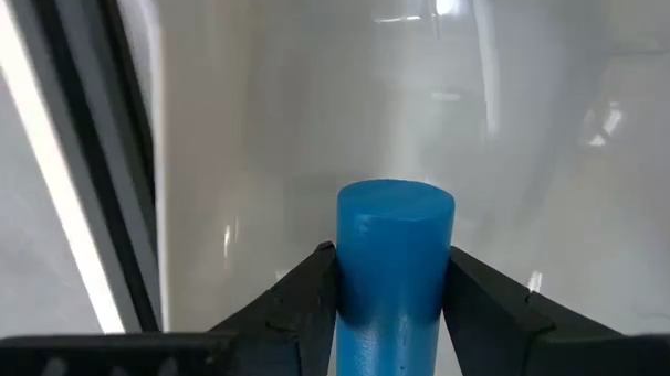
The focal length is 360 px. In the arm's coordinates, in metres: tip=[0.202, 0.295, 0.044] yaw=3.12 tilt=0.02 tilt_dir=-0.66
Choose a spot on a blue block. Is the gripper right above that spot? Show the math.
Blue block: at (393, 244)
Going straight down, the gripper lands at: (389, 258)
Offset right in the image ~ 0.000 m
Offset up in the image ~ 0.015 m
Image right, in the arm's axes = (cos(yaw), sin(yaw)) = (cos(3.12), sin(3.12)) = (-1.000, 0.022)
Image up, in the arm's axes = (-sin(yaw), cos(yaw)) = (-0.022, -1.000)
Move = offset right * image right + offset up * image up = 0.000 * (-1.000, 0.022) + 0.015 * (-0.022, -1.000) = (0.000, -0.015) m
New position = tip + move = (0.202, 0.295) + (0.000, -0.015) = (0.202, 0.280) m
Distance to move = sqrt(0.000**2 + (-0.015)**2) = 0.015 m
Lined up (within 0.02 m)? 0.015 < 0.02, so yes
